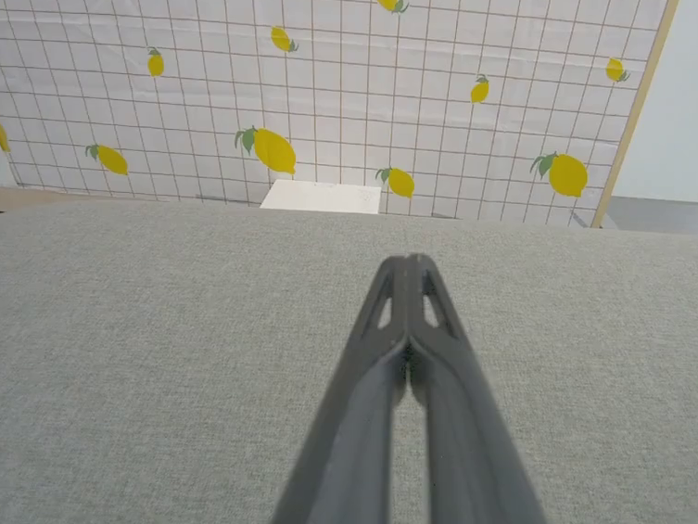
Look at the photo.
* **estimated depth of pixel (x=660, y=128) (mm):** 956
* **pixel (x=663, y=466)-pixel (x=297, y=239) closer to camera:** pixel (x=663, y=466)
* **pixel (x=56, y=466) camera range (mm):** 221
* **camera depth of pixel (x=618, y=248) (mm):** 382
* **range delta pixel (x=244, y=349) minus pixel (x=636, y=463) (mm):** 65
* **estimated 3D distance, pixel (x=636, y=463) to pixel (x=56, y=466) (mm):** 277
